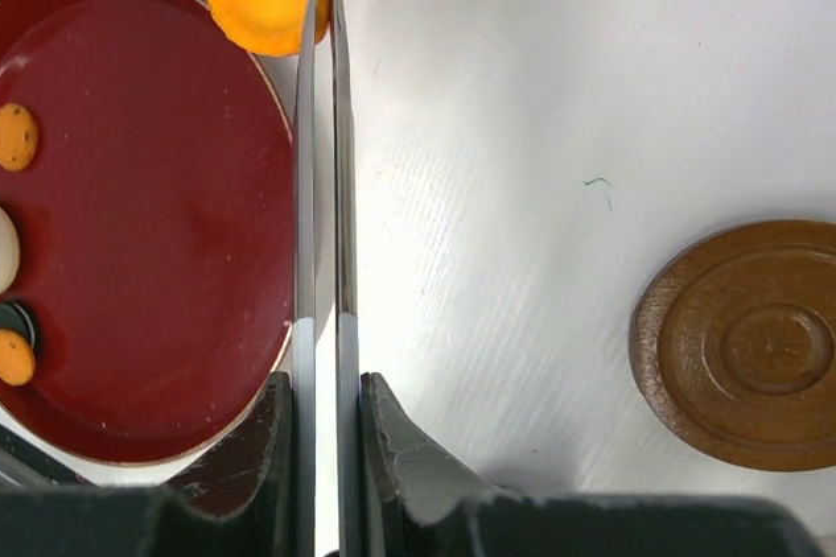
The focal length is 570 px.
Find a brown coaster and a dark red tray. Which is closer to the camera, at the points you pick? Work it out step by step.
Brown coaster: pixel (765, 329), depth ≈ 24.2 cm
Dark red tray: pixel (147, 203), depth ≈ 35.4 cm
Compare the depths: 24.2 < 35.4
Closer: brown coaster
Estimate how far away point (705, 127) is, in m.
0.245
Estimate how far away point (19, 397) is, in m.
0.404
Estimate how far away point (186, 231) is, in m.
0.347
